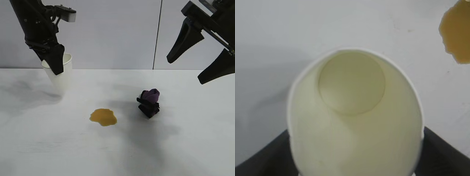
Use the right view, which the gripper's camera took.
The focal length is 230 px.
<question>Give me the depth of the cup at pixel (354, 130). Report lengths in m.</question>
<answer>0.169 m</answer>
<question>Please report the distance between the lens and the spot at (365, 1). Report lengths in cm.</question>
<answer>25.3 cm</answer>
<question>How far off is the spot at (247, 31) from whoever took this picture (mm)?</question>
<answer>264 mm</answer>
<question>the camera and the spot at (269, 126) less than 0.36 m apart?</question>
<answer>yes</answer>
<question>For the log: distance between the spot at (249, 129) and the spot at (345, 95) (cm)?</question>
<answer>16.0 cm</answer>
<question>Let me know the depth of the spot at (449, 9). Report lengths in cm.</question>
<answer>25.0 cm</answer>
